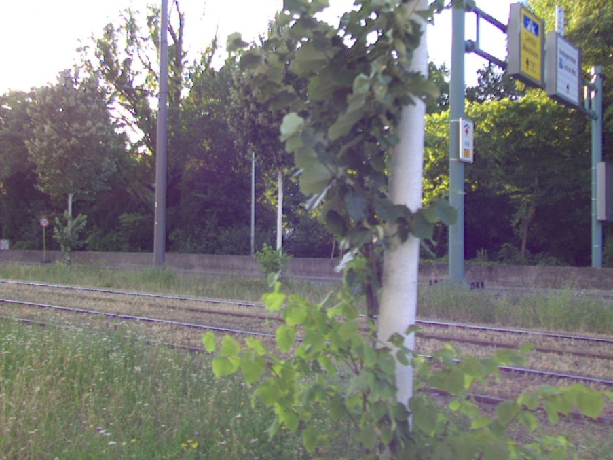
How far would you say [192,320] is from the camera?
1115 centimetres

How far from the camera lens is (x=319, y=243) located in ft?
111

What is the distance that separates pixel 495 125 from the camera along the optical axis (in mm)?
25272

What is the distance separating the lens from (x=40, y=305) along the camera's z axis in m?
13.4

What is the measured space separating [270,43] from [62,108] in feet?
72.8

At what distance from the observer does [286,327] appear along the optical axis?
10569mm

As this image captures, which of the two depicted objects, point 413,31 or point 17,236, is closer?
point 413,31

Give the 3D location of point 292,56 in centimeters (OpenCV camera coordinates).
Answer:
(-6, -75, 299)

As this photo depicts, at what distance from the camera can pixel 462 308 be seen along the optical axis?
12.6 meters

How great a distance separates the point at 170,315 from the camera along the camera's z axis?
39.1ft

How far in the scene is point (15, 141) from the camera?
41634 mm

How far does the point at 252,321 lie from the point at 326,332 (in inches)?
69.6

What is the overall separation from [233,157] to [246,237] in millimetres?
4055

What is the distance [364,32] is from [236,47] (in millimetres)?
571

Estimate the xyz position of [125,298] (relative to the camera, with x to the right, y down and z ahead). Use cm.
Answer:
(-414, 151, 1529)

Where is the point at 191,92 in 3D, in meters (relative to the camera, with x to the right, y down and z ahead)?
(-6.20, -7.19, 36.10)

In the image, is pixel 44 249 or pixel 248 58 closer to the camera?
pixel 248 58

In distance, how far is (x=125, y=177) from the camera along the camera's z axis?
3973 centimetres

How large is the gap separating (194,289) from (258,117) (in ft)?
14.6

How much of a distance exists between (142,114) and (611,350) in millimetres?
31950

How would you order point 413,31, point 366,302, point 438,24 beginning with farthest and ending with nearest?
point 366,302
point 413,31
point 438,24

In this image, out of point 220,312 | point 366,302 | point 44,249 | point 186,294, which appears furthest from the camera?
point 44,249

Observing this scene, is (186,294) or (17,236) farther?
(17,236)
